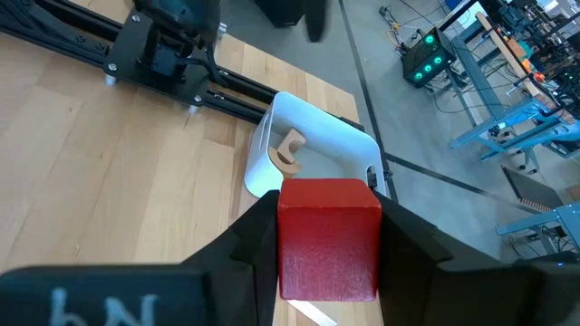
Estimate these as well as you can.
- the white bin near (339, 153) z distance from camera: 507 mm
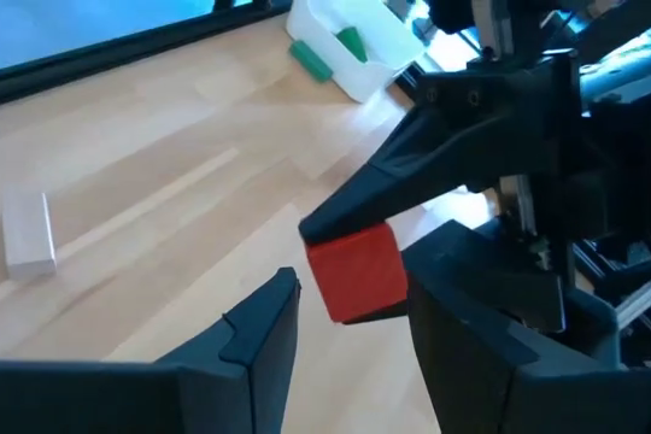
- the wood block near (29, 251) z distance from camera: 288 mm
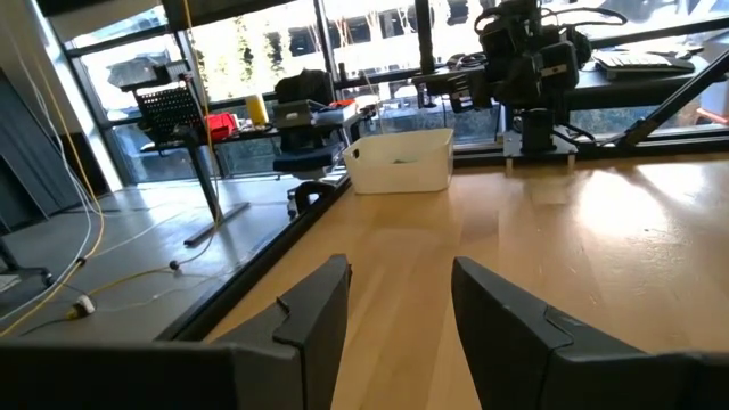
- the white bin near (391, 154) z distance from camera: 792 mm
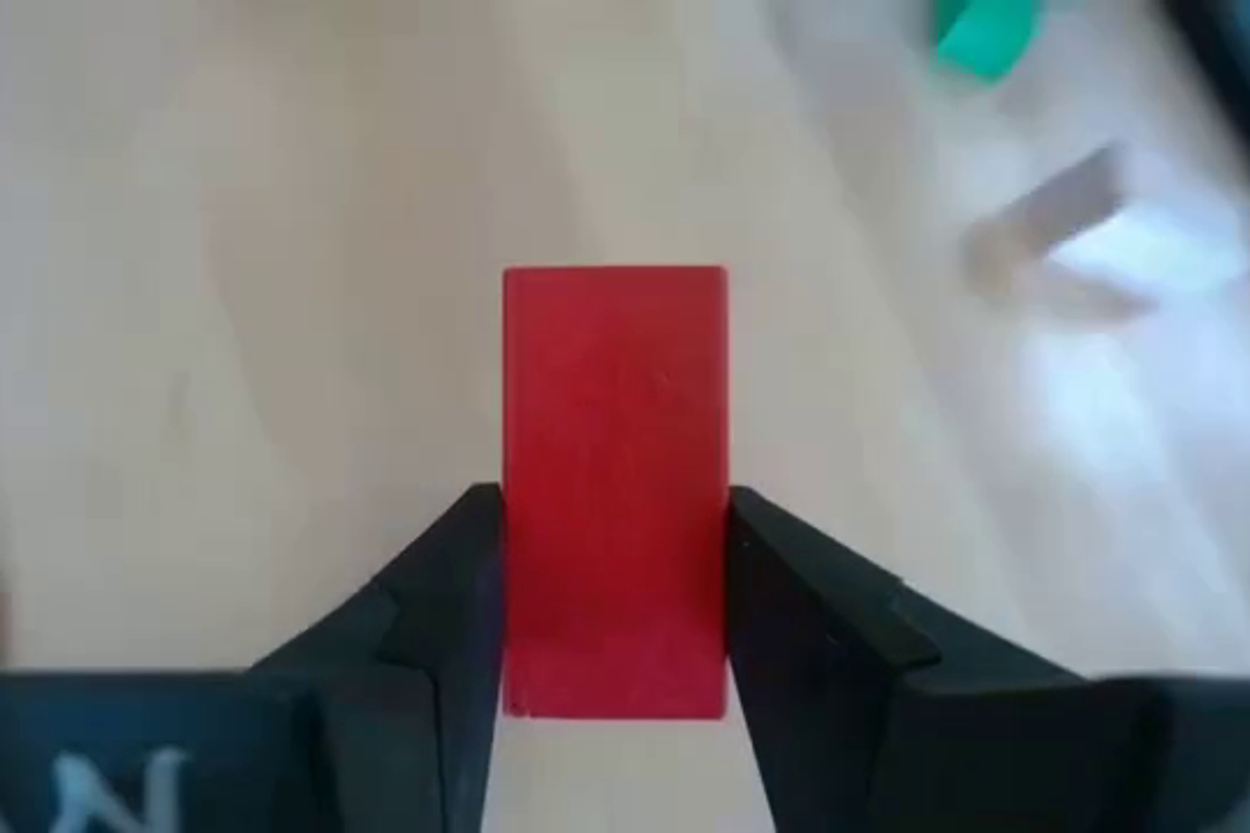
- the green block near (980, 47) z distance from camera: 278 mm
